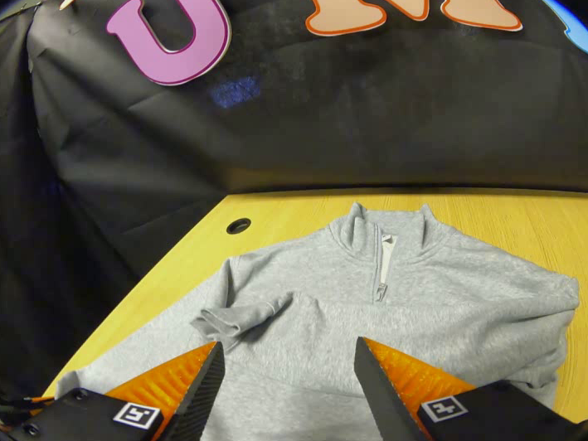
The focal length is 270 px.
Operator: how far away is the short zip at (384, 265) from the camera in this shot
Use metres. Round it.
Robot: 0.33 metres
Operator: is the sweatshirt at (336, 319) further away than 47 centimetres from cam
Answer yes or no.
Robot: no
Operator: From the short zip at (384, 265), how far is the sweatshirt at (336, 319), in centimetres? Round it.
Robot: 11 centimetres
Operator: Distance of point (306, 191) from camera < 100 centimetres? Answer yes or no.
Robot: yes
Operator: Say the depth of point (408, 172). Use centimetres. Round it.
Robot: 44 centimetres
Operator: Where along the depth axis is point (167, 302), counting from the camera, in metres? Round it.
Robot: 0.38 metres
